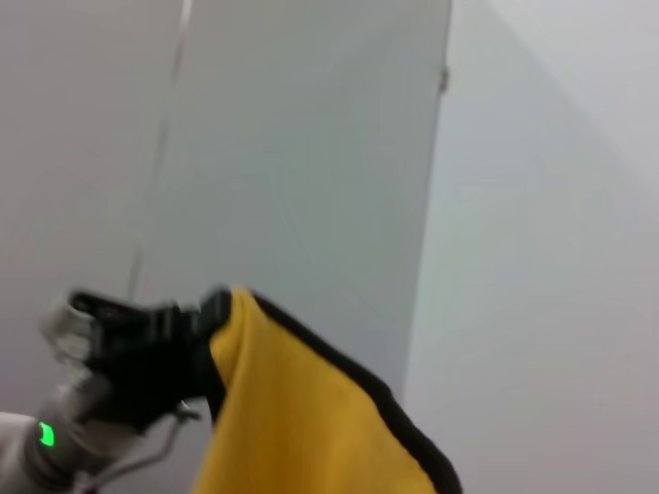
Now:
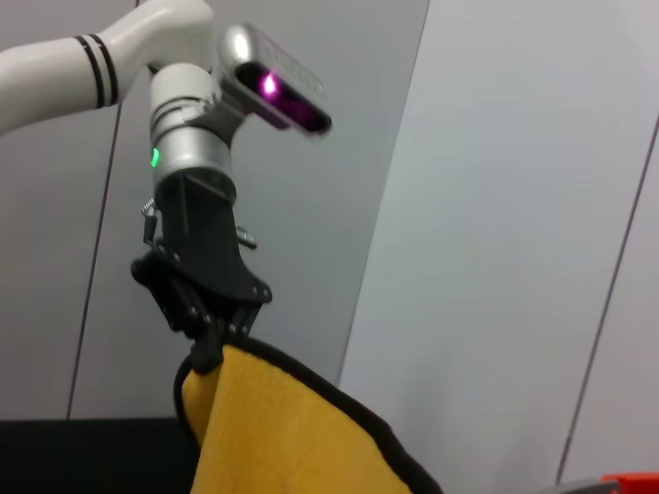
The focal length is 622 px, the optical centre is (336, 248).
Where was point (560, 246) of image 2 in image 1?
[598, 384]
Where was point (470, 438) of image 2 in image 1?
out of view
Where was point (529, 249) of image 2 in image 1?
[564, 393]
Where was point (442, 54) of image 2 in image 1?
[438, 214]
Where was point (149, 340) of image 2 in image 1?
out of view
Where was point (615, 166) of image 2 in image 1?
[638, 287]
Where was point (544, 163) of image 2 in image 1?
[561, 298]
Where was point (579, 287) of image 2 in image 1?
[630, 428]
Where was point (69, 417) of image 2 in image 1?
out of view
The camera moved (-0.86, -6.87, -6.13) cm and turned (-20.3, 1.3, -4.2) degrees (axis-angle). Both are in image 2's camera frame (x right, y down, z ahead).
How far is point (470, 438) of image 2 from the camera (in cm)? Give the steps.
Match in image 1: out of view, so can't triangulate
Depth by eye: about 75.5 cm
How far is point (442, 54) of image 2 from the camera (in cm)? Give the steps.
Match in image 1: (438, 214)
Lens distortion: small
Corrected for the turn = (438, 214) rotated by (20.3, -1.3, 4.2) degrees = (442, -13)
Parallax in y = -13 - 54 = -67 px
Pixels from centre = -13 - 248 = -261 px
Depth = (focal length * move down - pixels from centre * move ahead) / parallax = (622 * (-6.87) - (-261) * (-6.13)) / (-67) = (-4273.14 - 1599.93) / (-67) = -5873.07 / (-67) = 87.7 cm
